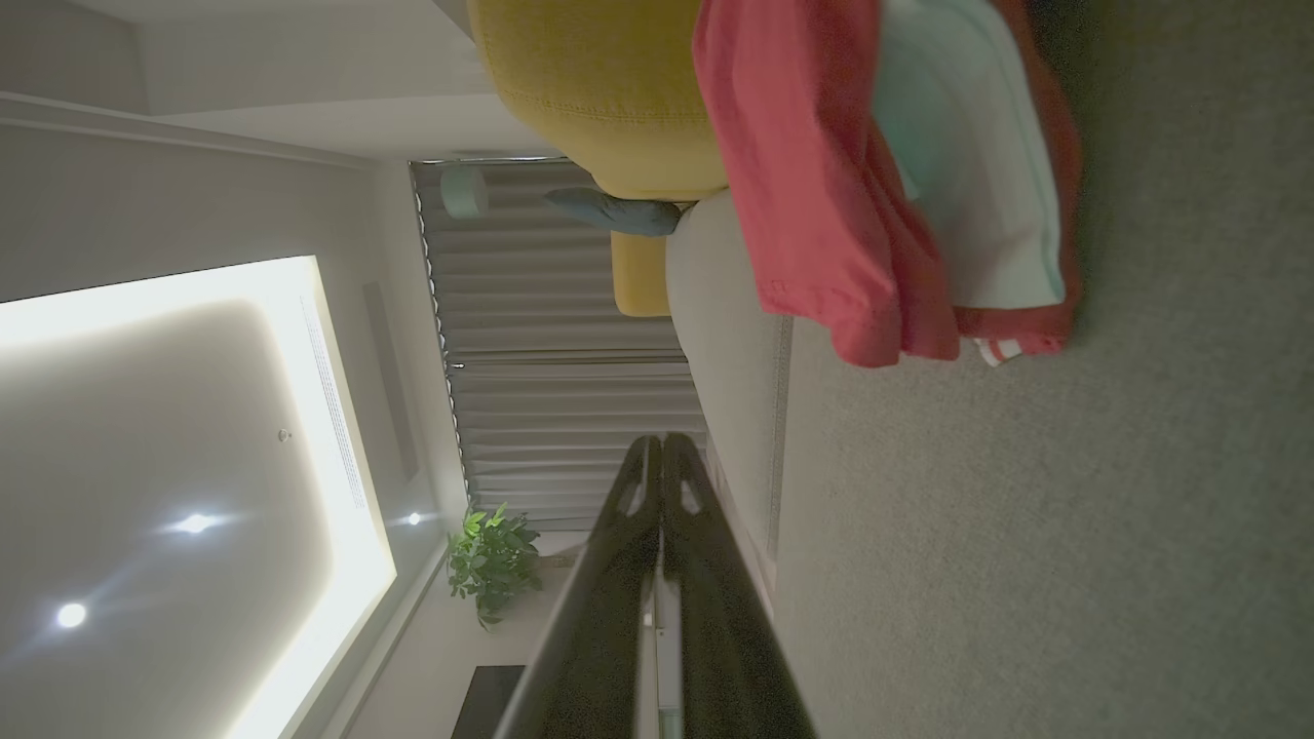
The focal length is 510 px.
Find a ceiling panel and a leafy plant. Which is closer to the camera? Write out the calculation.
Ceiling panel: at (186, 493), depth ≈ 212.9 cm
Leafy plant: at (494, 559), depth ≈ 357.9 cm
Comparison: 212.9 < 357.9
Closer: ceiling panel
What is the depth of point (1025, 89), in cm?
11.9
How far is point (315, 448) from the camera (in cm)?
295.3
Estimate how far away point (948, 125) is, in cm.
14.2
